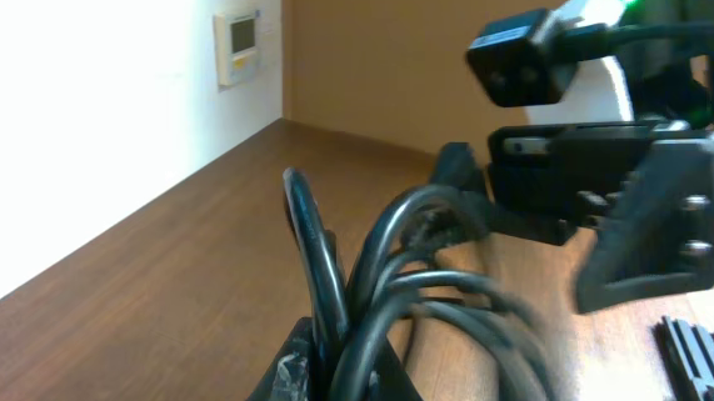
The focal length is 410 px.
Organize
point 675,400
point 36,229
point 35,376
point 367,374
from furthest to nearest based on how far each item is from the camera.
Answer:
point 36,229, point 675,400, point 35,376, point 367,374

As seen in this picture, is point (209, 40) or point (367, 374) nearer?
point (367, 374)

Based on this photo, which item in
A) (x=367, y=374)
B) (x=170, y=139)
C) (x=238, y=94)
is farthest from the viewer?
(x=238, y=94)

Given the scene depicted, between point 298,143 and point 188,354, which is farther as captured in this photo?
point 298,143

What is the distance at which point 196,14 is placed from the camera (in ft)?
2.098

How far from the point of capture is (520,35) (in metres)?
0.192

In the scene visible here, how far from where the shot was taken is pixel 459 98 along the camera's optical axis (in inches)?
33.11

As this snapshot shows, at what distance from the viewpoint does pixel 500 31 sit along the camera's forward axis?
206mm

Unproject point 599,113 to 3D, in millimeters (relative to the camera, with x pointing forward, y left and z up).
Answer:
(209, -124, 45)

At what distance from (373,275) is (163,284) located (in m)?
0.491

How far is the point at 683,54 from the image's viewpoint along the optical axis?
0.226 metres

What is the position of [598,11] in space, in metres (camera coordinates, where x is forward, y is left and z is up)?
(0.189, -0.112, 0.088)

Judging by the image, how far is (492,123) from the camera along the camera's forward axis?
0.839 meters

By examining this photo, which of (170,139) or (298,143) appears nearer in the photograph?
(170,139)

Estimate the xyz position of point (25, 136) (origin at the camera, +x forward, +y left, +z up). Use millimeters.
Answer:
(439, 371, 71)

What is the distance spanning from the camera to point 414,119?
35.26 inches

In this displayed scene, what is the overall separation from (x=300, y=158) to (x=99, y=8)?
42.4 centimetres

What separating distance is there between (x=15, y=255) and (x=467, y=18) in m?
0.793

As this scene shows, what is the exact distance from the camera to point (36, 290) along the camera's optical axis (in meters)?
0.471

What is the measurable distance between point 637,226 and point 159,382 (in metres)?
0.421

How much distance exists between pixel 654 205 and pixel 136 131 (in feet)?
2.044

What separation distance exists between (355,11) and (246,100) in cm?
29.1

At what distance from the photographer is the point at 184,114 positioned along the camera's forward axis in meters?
0.672
